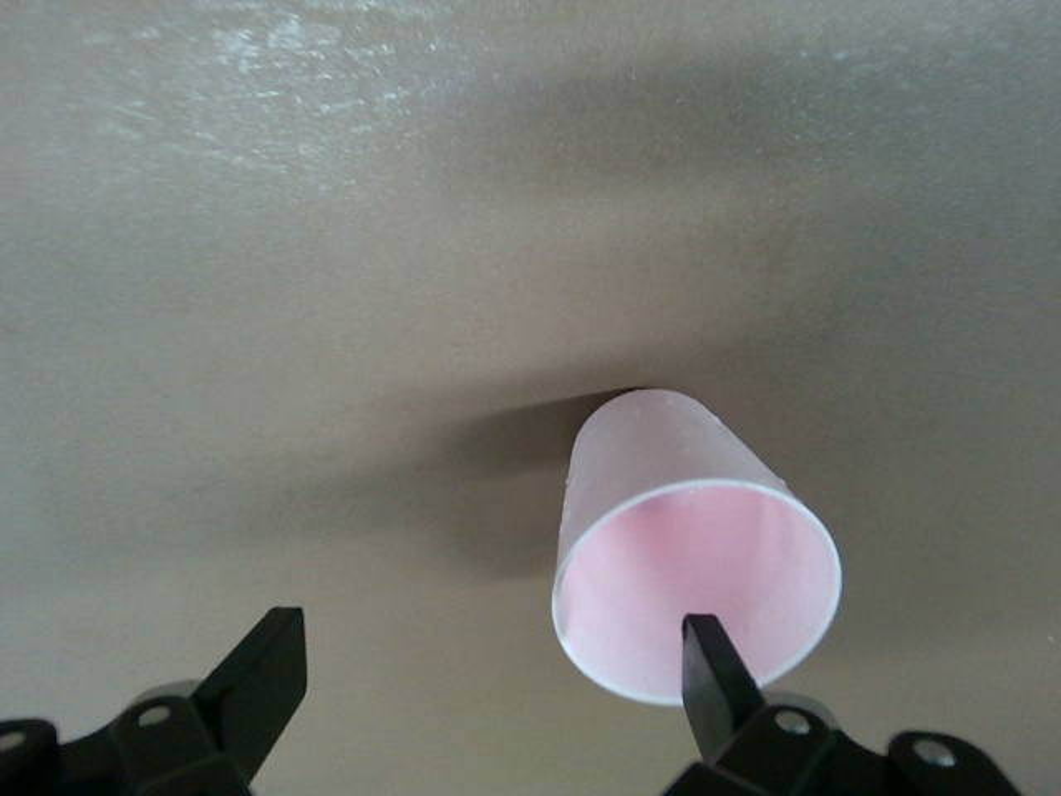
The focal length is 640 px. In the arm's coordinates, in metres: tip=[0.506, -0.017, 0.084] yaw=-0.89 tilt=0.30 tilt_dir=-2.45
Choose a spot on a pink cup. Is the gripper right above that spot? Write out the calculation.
Pink cup: at (683, 473)
Spot straight below the gripper: (507, 475)
Gap right in the image ≈ 0.049 m
Gap up in the image ≈ 0.041 m
Image right, in the arm's axes = (cos(yaw), sin(yaw)) = (cos(-0.89), sin(-0.89)) = (0.629, -0.777)
Image up, in the arm's axes = (-sin(yaw), cos(yaw)) = (0.777, 0.629)
Move = gap right × image right + gap up × image up = 0.049 × (0.629, -0.777) + 0.041 × (0.777, 0.629) = (0.063, -0.012) m
New position = tip + move = (0.506, -0.017) + (0.063, -0.012) = (0.569, -0.029) m
Length of the move = √(0.063² + (-0.012)²) = 0.064 m
Lined up (within 0.02 m)? 0.064 ≥ 0.02, so no
